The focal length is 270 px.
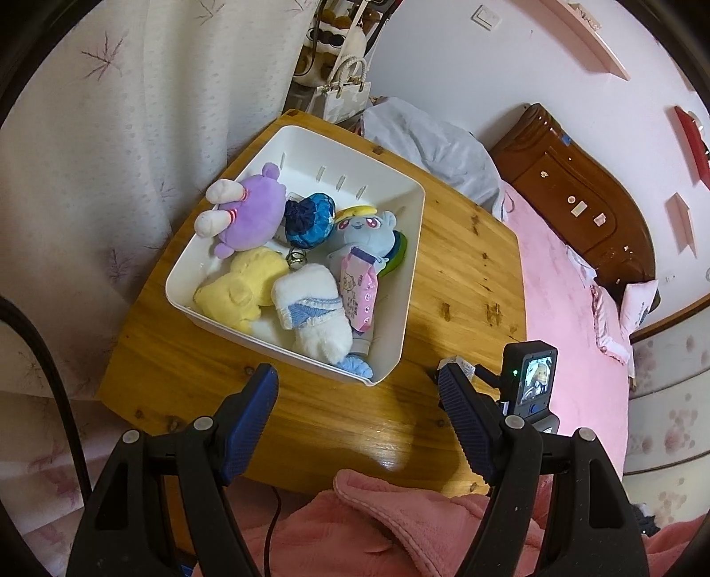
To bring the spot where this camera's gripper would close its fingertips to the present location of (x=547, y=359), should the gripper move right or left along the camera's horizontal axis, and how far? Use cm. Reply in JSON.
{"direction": "right", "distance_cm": 18.2}

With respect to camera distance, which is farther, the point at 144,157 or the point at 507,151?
the point at 507,151

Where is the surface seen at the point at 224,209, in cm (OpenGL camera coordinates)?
(-12.7, 8.3, -22.8)

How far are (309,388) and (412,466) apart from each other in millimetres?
170

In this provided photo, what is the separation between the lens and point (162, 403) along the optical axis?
220 mm

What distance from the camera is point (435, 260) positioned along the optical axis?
443 mm

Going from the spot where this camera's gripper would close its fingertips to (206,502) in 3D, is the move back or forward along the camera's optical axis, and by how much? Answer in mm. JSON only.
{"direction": "back", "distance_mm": 85}

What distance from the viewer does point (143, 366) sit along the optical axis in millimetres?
224

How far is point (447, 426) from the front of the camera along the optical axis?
33.7 cm

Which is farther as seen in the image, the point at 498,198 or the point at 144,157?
the point at 498,198

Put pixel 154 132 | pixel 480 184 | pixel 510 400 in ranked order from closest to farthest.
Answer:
pixel 510 400
pixel 154 132
pixel 480 184

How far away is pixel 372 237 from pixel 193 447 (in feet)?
0.952

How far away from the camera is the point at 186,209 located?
0.452 metres

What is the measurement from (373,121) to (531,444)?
0.790 m

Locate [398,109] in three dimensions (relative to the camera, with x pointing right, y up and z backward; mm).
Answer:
(123, 566, -676)

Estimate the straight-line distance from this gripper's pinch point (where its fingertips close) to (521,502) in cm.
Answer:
9.7

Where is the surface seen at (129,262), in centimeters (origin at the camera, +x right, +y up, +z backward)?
(-39.9, 6.1, -34.9)

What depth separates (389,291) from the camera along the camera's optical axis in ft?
1.088

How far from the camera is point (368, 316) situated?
28.6 cm

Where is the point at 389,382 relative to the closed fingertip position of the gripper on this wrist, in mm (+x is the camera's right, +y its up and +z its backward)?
(39, -72, -196)

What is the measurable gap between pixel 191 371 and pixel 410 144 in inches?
29.67

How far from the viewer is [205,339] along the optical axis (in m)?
0.266

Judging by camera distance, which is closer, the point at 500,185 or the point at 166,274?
the point at 166,274

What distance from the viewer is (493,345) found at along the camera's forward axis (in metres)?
0.431

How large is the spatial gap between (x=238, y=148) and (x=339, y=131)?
0.219 meters

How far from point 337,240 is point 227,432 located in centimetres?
27.7

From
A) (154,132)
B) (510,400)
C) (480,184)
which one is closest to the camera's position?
(510,400)
